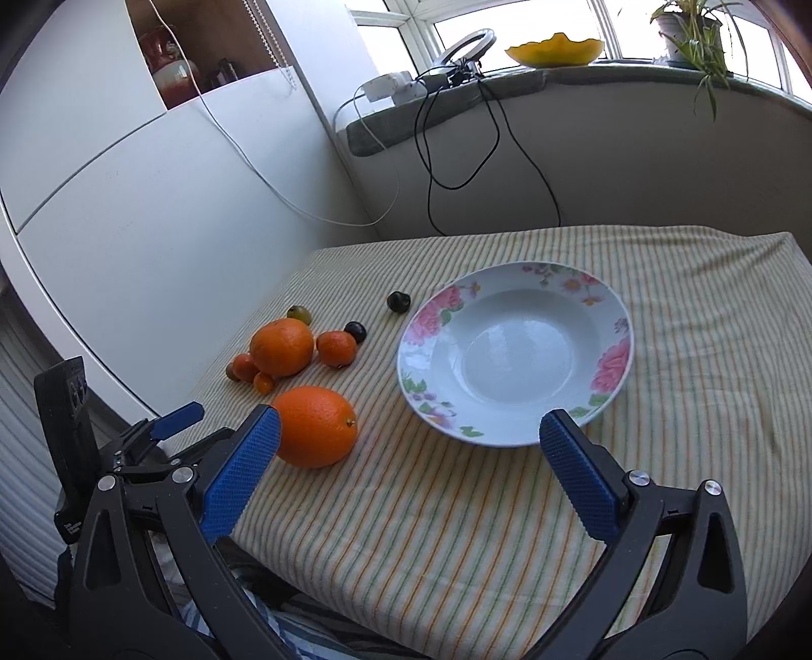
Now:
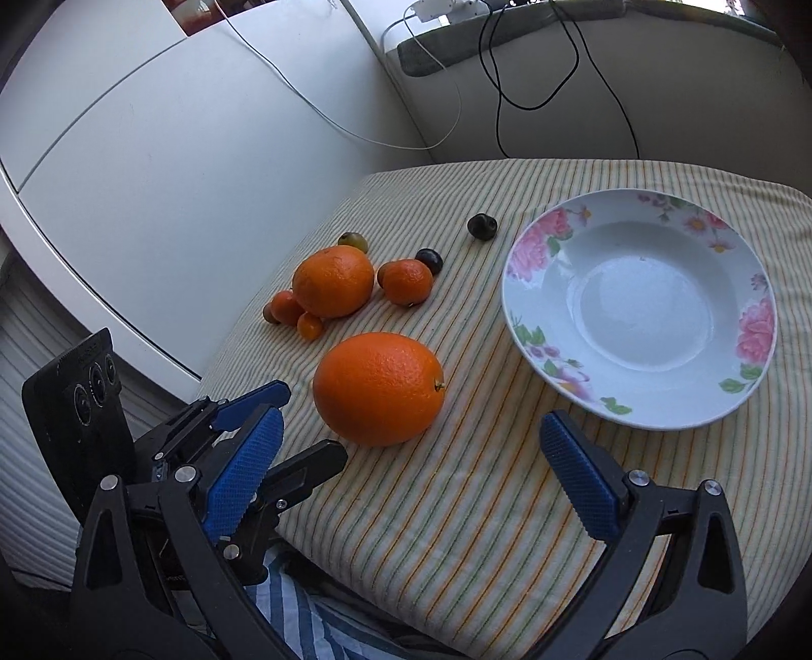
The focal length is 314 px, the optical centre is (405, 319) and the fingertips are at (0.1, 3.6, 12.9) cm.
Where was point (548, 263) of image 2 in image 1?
[440, 331]
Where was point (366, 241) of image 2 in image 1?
[310, 313]
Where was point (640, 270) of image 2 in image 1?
[520, 328]
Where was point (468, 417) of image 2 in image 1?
[376, 446]
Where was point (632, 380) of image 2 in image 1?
[494, 413]
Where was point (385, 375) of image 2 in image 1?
[310, 413]
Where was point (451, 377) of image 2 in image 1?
[366, 419]
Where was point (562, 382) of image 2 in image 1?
[432, 417]
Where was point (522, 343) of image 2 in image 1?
[407, 391]
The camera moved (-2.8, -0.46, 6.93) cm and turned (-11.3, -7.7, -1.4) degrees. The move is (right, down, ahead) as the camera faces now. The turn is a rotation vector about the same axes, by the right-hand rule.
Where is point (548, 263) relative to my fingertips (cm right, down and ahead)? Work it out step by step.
Match in image 1: (440, 331)
Lens distortion: too large to triangulate
Depth by eye ~ 18.2 cm
Right of the camera ~ 9.1 cm
Down from the camera ~ -3.5 cm
Offset = (right, down, depth) - fingertips = (9.1, -3.5, 18.2) - (0.1, 3.6, 12.9) = (9.0, -7.1, 5.3) cm
Between the fingers? no
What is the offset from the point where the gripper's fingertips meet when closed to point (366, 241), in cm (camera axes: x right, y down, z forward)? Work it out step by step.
Match in image 1: (310, 313)
Lens distortion: too large to triangulate
Depth by eye ~ 33.1 cm
Right of the camera ~ -4.2 cm
Down from the camera ~ -8.5 cm
Offset = (right, down, depth) - fingertips = (-4.2, -8.5, 33.1) - (0.1, 3.6, 12.9) = (-4.3, -12.1, 20.2) cm
Between the fingers? no
